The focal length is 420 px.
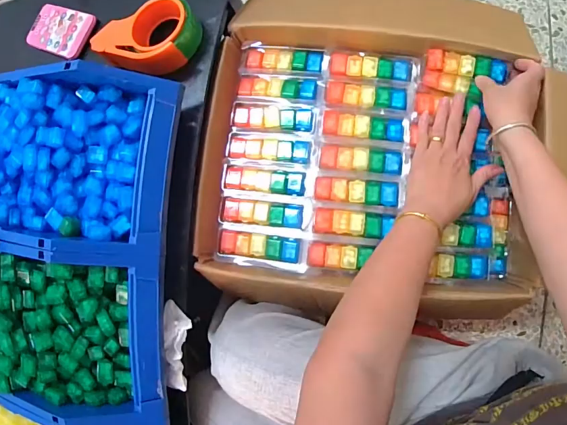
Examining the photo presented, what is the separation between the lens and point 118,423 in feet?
1.421

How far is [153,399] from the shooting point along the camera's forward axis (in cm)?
45.1

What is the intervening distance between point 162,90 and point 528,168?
412 mm

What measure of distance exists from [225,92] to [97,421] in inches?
17.51

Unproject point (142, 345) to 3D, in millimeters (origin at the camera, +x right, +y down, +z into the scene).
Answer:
(-172, 151, 452)

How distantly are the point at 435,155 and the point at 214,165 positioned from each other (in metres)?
0.284

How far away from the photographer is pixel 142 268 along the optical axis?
1.480ft

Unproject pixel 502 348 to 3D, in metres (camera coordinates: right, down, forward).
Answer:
(0.259, 0.169, 0.435)

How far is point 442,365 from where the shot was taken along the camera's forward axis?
0.435 meters

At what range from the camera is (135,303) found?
1.480 feet

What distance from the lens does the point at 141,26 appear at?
1.556ft

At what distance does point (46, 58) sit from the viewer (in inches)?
21.52

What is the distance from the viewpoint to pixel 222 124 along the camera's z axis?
54.1 centimetres

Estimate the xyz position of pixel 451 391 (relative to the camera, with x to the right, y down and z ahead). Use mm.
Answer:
(183, 208, 415)

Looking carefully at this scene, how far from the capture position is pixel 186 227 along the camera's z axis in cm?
51.5
